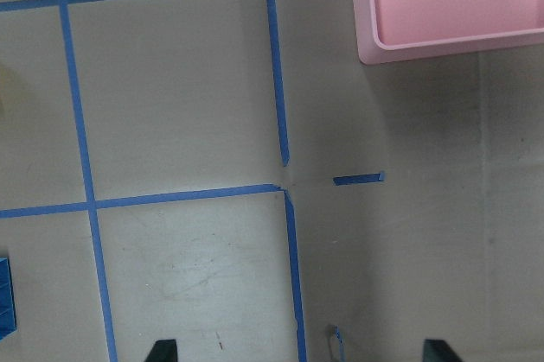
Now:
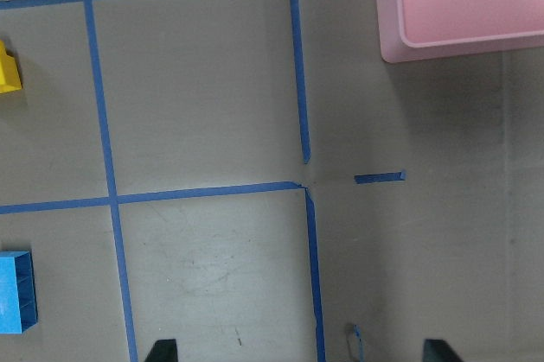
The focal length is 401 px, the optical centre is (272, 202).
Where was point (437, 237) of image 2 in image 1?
[416, 237]
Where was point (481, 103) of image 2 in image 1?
[458, 104]
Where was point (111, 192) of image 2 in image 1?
[89, 197]
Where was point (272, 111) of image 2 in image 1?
[249, 114]
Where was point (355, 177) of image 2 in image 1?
[334, 179]
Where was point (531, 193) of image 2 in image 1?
[509, 193]
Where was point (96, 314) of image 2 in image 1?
[76, 320]
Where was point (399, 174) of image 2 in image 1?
[377, 176]
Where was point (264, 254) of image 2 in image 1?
[244, 257]
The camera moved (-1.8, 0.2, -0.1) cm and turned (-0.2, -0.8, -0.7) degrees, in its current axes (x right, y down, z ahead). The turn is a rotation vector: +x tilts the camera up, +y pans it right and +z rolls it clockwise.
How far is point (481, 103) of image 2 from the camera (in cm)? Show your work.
Match in image 1: (458, 104)
Lens distortion: small
Without the rotation = (458, 104) rotated by (0.2, 0.8, 0.7) degrees = (466, 104)
Shift in x = 466 - 481 = -15 px
Pixels from centre = 466 - 272 = 194 px
Depth = (focal length * move right - pixels from centre * move ahead) / shift = (401 * (-1.8) - 194 * (-0.1)) / (-15) = (-721.8 - (-19.4)) / (-15) = -702.4 / (-15) = 46.8 cm
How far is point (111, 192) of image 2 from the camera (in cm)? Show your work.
Match in image 1: (89, 197)
Lens distortion: small
Without the rotation = (89, 197) rotated by (0.2, 0.8, 0.7) degrees = (96, 193)
Shift in x = 96 - 111 = -15 px
Pixels from centre = 96 - 272 = -176 px
Depth = (focal length * move right - pixels from centre * move ahead) / shift = (401 * (-1.8) - (-176) * (-0.1)) / (-15) = (-721.8 - 17.6) / (-15) = -739.4 / (-15) = 49.3 cm
